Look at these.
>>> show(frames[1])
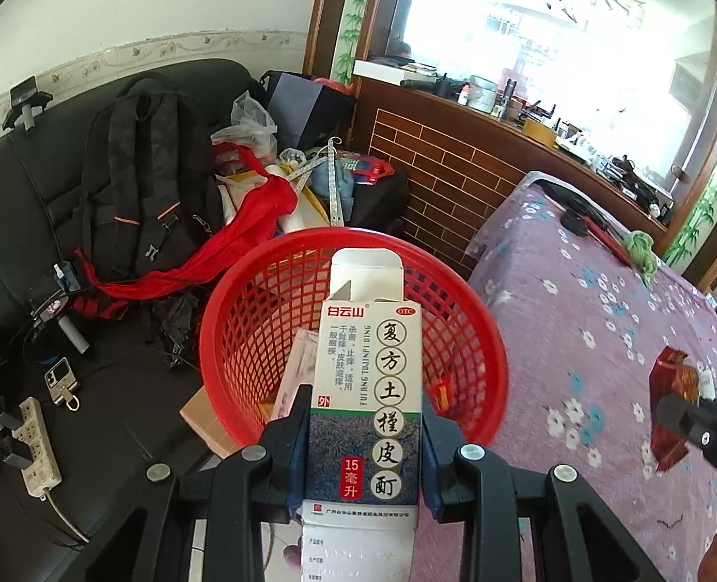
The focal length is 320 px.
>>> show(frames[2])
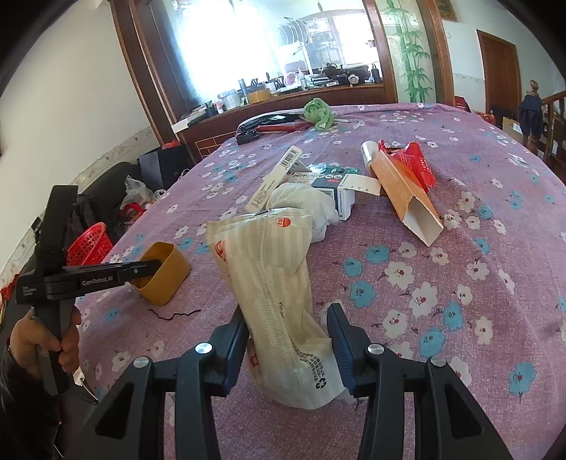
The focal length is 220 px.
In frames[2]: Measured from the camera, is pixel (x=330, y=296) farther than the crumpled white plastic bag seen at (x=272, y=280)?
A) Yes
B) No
A) Yes

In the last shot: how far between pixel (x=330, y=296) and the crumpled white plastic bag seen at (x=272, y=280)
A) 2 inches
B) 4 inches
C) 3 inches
C) 3 inches

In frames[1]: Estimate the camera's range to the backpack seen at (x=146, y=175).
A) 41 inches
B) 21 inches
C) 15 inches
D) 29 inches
B) 21 inches

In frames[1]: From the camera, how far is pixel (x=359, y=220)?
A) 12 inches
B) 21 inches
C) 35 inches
C) 35 inches

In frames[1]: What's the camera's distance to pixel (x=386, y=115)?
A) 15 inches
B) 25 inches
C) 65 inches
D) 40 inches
D) 40 inches

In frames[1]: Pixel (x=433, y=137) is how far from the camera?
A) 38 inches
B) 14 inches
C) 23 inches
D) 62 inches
A) 38 inches

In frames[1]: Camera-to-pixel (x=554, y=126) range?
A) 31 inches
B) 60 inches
A) 31 inches

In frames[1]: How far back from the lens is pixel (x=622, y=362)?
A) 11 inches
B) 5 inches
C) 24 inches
A) 11 inches

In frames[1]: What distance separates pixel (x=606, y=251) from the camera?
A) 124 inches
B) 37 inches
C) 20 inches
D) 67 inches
C) 20 inches

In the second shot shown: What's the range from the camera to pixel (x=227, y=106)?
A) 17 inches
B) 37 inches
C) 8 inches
B) 37 inches

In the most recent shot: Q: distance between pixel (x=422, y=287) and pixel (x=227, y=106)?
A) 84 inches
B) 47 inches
B) 47 inches

